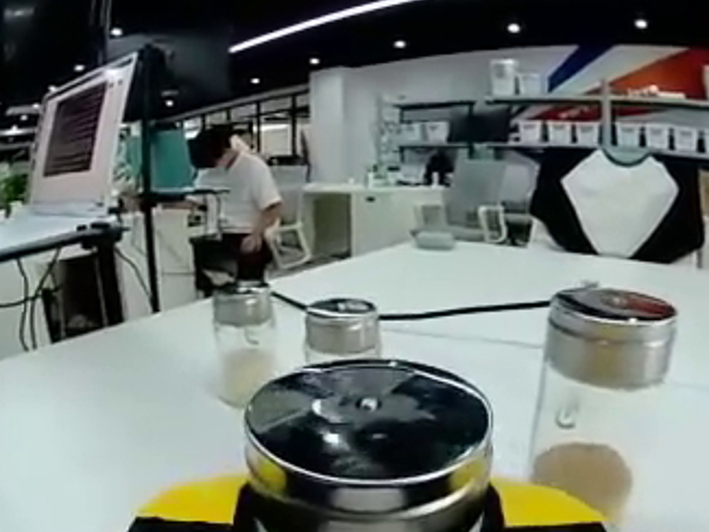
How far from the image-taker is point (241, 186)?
7.807ft

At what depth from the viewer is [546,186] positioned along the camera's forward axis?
113.4 centimetres

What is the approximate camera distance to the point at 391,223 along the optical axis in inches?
132.89

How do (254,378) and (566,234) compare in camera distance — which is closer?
(254,378)

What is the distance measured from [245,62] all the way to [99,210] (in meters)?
5.99

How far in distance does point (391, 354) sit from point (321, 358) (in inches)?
6.80

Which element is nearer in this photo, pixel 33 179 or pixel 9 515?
pixel 9 515

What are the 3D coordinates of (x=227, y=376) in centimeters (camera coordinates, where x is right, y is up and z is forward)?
(-9.4, -8.1, 32.5)

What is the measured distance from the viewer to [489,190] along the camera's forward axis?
3107 mm

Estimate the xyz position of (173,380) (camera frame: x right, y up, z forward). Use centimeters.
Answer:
(-15.8, -9.8, 37.0)

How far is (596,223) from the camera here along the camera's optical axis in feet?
3.42

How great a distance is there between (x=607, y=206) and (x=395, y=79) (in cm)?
533.7

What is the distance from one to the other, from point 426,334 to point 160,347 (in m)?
0.28

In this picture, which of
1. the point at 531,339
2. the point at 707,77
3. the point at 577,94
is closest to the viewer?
the point at 531,339

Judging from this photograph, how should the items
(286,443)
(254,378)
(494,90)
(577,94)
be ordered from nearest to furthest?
1. (286,443)
2. (254,378)
3. (577,94)
4. (494,90)

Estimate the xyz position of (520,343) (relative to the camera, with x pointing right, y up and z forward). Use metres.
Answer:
(0.166, -0.077, 0.437)

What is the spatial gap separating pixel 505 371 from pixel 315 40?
6.00 m

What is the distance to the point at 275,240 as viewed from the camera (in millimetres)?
2447

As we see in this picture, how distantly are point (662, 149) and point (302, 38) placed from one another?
4.49m

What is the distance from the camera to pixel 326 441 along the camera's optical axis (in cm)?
8.6

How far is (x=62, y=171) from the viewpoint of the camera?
0.65 m

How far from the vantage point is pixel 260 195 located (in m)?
2.38

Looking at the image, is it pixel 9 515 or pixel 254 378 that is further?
pixel 254 378
